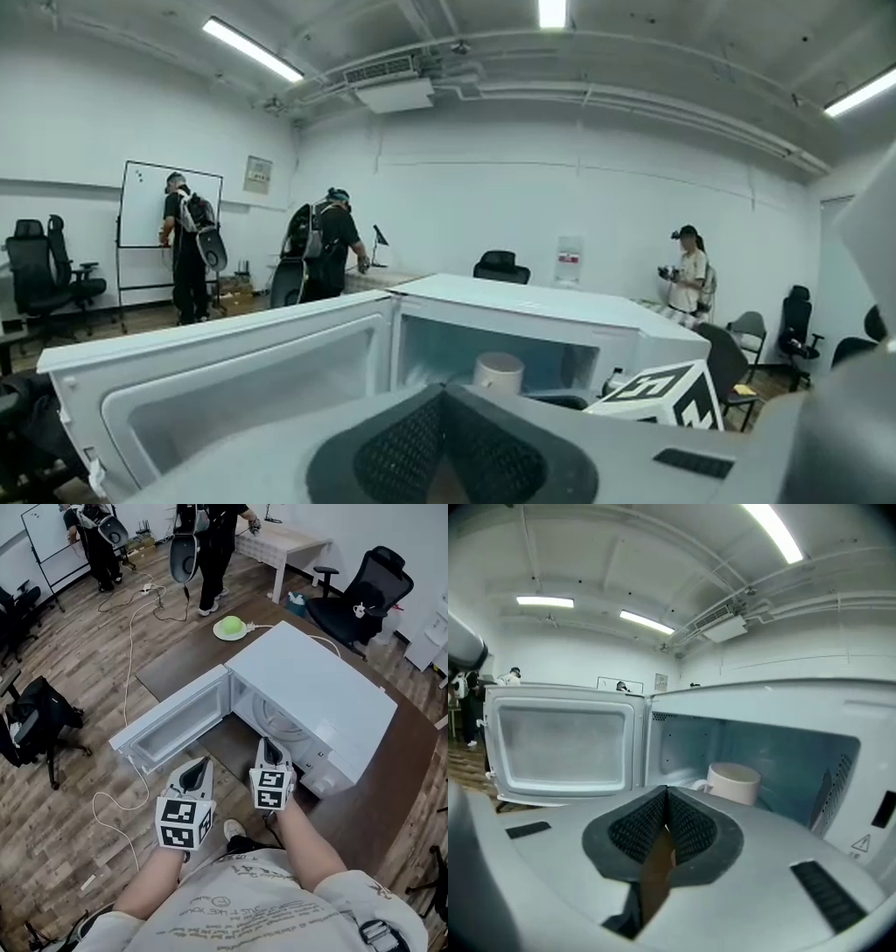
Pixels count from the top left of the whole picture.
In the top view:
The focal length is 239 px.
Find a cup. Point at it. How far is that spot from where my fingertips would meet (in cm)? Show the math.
Where the fingertips would meet: pixel (458, 378), depth ≈ 11.0 cm
Cup: pixel (499, 374), depth ≈ 35.7 cm
Forward = object depth - fingertip depth = 35.7 - 11.0 = 24.7 cm
Right of the fingertips ≈ 8.4 cm
Down from the fingertips ≈ 11.6 cm
Straight-line distance = √(forward² + right² + down²) = √(24.7² + 8.4² + 11.6²) = 28.6 cm
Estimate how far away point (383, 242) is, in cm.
290.4
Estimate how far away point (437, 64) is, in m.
2.233
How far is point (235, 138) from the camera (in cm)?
259.4
